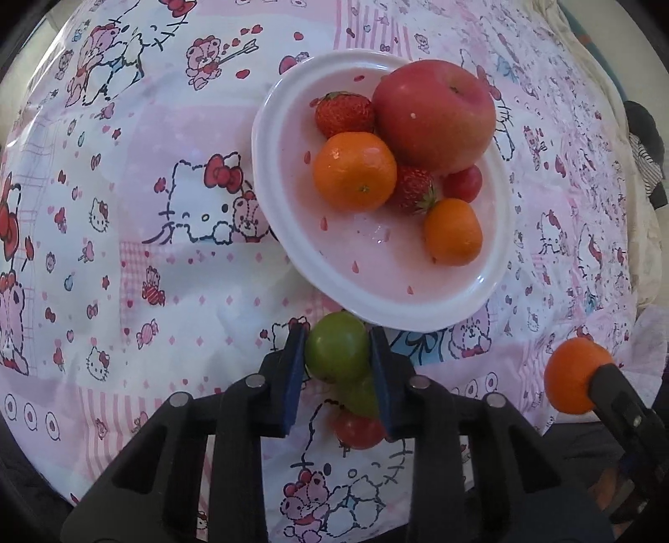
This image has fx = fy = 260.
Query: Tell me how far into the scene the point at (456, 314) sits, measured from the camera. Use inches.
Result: 5.7 inches.
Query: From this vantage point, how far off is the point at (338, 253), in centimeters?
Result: 14.2 centimeters.
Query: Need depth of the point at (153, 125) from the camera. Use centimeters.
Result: 10.1 centimeters.
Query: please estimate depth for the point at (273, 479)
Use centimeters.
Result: 10.8 centimeters.
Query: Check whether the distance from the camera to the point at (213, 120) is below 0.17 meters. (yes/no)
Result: Yes.
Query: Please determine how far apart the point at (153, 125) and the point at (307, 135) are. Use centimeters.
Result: 9.4 centimeters.
